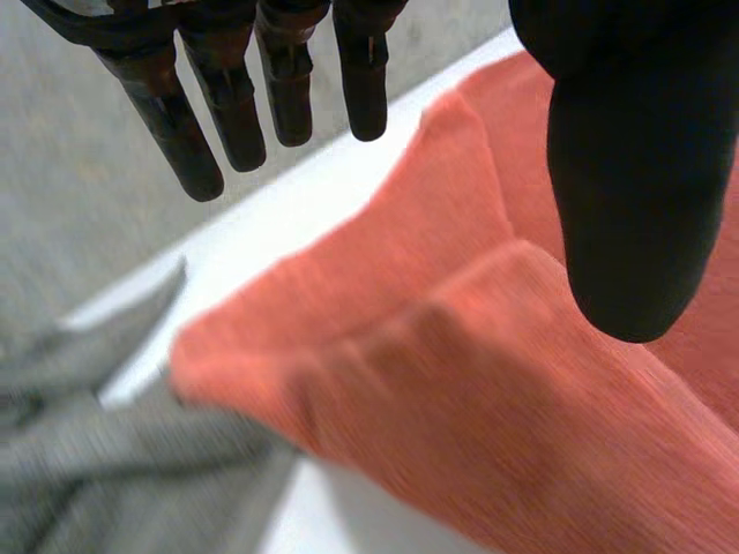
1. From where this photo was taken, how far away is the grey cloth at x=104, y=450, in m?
0.246
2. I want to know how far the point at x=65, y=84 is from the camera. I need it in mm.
575
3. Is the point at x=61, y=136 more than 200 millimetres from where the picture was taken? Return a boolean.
true
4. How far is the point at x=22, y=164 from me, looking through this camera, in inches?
23.1
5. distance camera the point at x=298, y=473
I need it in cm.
22.6
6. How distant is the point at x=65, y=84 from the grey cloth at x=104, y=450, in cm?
53.6
